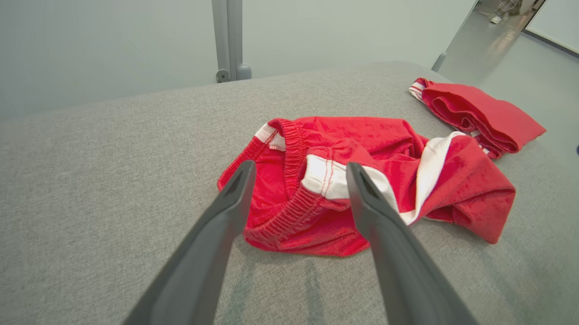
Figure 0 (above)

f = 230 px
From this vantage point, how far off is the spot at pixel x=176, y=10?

About 0.473 m.

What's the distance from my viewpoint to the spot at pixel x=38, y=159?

About 0.211 m.

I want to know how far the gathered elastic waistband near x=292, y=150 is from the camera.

About 0.208 m.

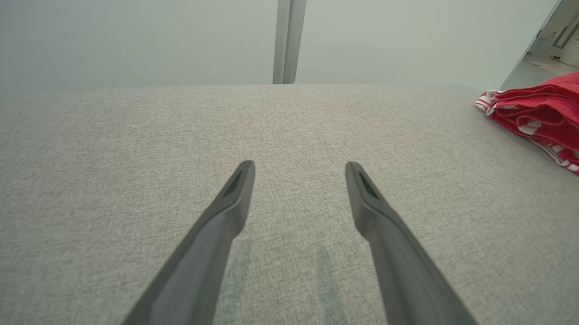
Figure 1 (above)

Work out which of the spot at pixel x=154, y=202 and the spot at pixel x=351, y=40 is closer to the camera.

The spot at pixel x=154, y=202.

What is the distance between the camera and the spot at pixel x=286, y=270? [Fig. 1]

About 0.129 m.

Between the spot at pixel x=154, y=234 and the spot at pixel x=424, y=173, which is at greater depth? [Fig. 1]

The spot at pixel x=424, y=173.

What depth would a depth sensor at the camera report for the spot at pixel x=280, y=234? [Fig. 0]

About 0.143 m.

